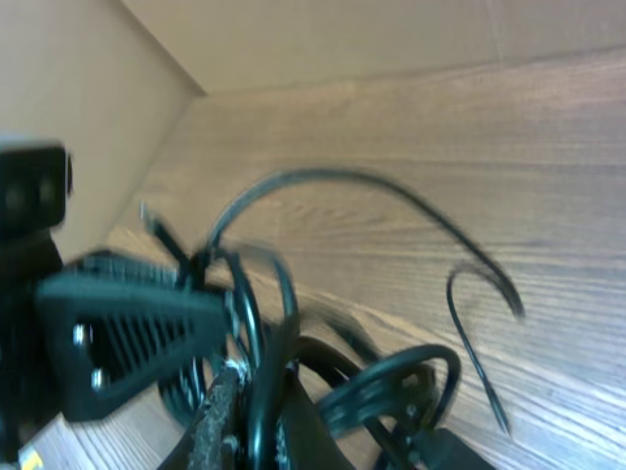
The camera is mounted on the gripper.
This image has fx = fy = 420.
Q1. Is the surface at (583,186) more distant from the camera than 1 m? Return a boolean.
A1. False

Q2. Estimate the distance from the camera to the surface at (446,50). Report lengths in meters.
A2. About 0.614 m

Q3. Checking: how far is the surface at (442,201) from my camera right now, in meters?
A3. About 0.529 m

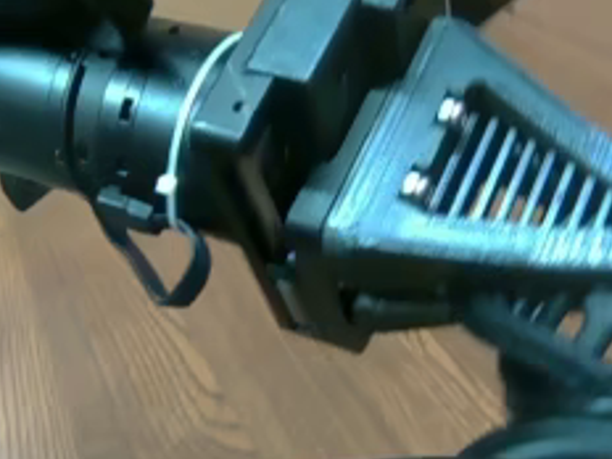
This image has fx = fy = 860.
Q4. Is the surface at (579,341) more distant from the camera than 0.43 m? Return a boolean.
A4. False

Q5. Estimate the distance from the camera to the surface at (214,357). Report lengths in meters.
A5. About 0.705 m

Q6. Checking: how far is the surface at (381,109) from my camera right now, in meters?
A6. About 0.204 m

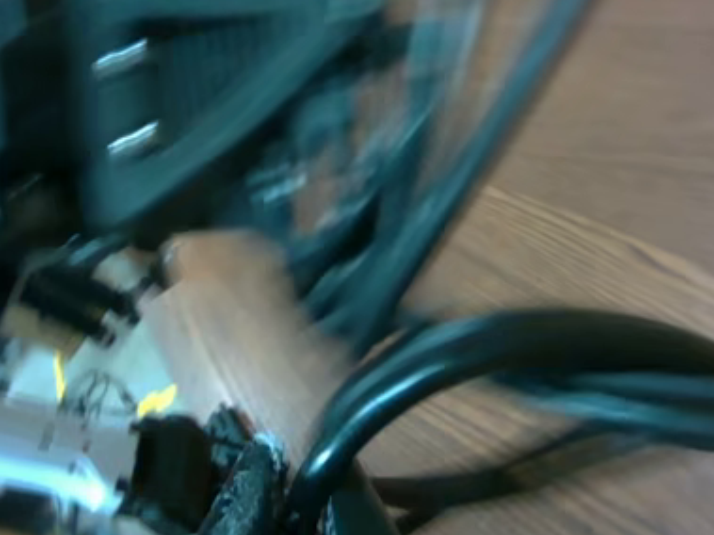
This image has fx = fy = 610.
Q7. Is the surface at (567,155) more distant from the camera than 0.9 m? Return a boolean.
A7. False

Q8. Estimate the distance from the camera to the surface at (217,389). Report lengths in meters.
A8. About 0.756 m

Q9. Checking: how far is the surface at (230,466) from my camera right now, in meters?
A9. About 0.554 m

